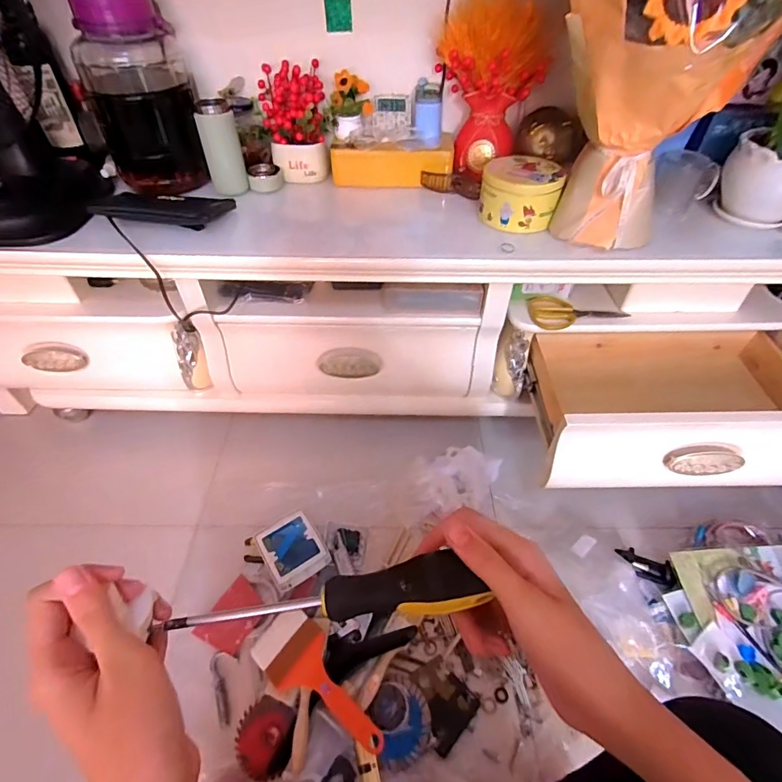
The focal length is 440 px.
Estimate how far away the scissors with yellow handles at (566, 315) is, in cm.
80.9
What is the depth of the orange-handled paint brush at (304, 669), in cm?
65.5
